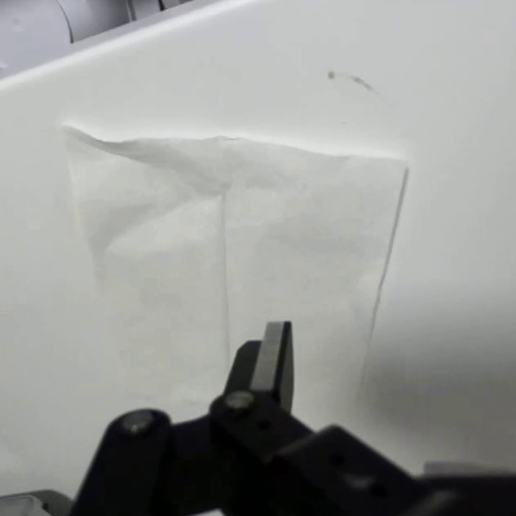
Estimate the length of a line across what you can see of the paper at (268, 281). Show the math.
Actual size ≈ 15.3 cm
Edge pixels: (95, 271), (379, 288)
Apparent size = sqrt((379 - 95)^2 + (288 - 271)^2) = 285 px
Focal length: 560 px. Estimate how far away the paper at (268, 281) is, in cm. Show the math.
Depth = focal length * actual size / apparent size = 560 * 15.3 / 285 = 30.1 cm
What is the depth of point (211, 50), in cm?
22.6
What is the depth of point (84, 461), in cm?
41.7
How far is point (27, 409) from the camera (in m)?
0.38
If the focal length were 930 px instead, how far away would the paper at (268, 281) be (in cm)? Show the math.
Depth = focal length * actual size / apparent size = 930 * 15.3 / 285 = 49.9 cm
